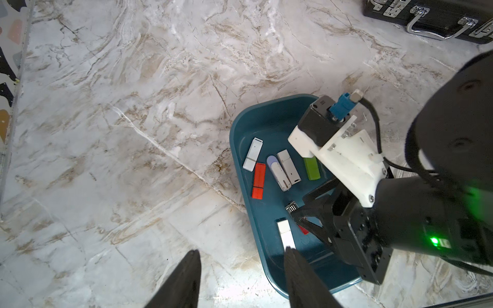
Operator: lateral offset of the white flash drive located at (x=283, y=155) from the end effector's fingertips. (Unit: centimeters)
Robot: right by 6.7 cm
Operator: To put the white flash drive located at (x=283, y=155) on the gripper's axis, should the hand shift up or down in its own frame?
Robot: down
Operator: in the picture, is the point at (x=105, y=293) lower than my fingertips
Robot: yes
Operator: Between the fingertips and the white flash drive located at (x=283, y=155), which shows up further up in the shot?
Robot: the white flash drive located at (x=283, y=155)
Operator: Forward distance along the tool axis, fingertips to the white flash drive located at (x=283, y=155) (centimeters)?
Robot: 20.2 cm
